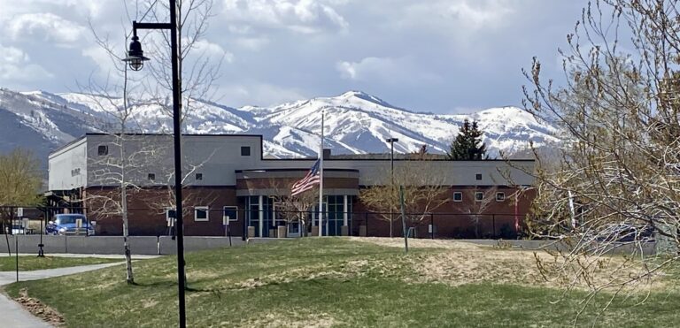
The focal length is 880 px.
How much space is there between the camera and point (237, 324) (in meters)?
15.2

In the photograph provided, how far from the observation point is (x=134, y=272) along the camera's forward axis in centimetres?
2364

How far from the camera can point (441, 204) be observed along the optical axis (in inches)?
2346

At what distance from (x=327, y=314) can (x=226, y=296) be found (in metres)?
3.12

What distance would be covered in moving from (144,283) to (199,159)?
39.2m

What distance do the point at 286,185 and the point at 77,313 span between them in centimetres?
3727

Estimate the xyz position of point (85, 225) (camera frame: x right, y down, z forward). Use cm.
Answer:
(-1432, 349, 4934)

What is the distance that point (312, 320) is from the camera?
1494cm

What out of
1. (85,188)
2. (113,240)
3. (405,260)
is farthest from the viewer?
(85,188)

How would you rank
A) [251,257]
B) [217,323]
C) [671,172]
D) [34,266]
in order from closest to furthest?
[671,172] < [217,323] < [251,257] < [34,266]

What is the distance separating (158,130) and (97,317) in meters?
11.6

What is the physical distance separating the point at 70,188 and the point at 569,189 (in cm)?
6222

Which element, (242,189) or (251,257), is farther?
(242,189)

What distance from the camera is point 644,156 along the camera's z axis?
336 inches

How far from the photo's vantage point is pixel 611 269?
54.0 feet

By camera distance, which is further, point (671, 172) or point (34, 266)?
point (34, 266)

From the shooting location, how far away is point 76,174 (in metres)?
63.5

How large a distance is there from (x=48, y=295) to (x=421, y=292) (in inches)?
426

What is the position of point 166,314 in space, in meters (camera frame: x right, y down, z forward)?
(-3.38, 2.94, 17.12)

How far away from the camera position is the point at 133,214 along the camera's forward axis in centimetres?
5778

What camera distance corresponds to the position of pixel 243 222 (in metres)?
57.7

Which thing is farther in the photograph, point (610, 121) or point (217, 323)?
point (217, 323)

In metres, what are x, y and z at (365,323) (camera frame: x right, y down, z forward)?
(0.41, 2.61, 14.37)
